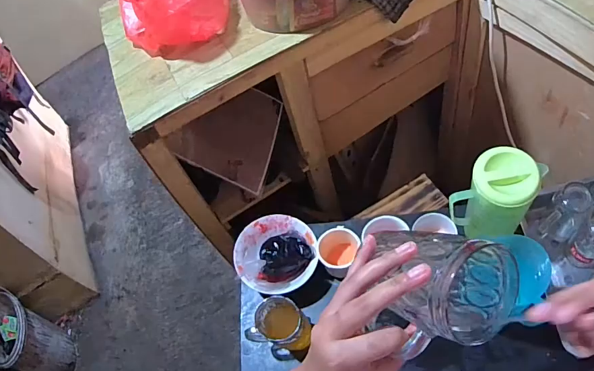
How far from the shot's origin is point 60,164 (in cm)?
209.1

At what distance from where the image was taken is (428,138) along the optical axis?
1349 millimetres

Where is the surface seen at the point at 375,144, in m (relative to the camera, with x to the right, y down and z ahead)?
(0.215, -0.113, 1.126)

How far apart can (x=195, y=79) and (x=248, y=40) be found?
0.409ft

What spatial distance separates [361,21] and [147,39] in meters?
0.416

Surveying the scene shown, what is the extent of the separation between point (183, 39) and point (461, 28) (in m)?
0.658

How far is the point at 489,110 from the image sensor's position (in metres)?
1.039

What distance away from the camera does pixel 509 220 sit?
2.016 feet

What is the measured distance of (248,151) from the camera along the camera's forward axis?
2.940ft

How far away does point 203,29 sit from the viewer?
0.757m

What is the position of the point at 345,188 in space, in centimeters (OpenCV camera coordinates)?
(14.1, 0.8, 121.3)

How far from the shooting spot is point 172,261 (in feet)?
5.863

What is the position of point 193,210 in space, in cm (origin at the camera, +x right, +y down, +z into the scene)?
(-21.2, 5.8, 83.2)

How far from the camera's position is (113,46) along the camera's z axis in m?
0.821

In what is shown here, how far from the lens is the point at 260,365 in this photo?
0.717 metres

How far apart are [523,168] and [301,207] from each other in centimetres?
60.4
